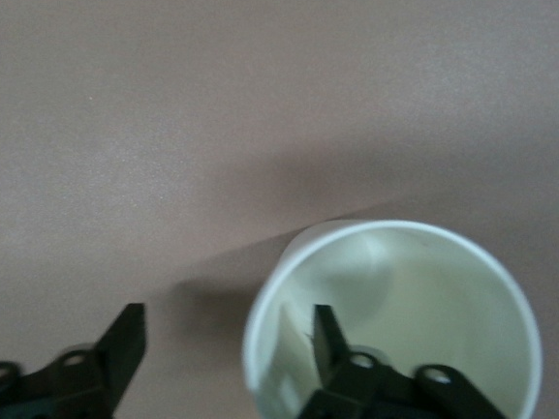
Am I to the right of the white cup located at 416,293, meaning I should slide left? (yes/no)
No

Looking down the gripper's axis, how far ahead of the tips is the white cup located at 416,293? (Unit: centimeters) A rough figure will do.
I'd say 1 cm.

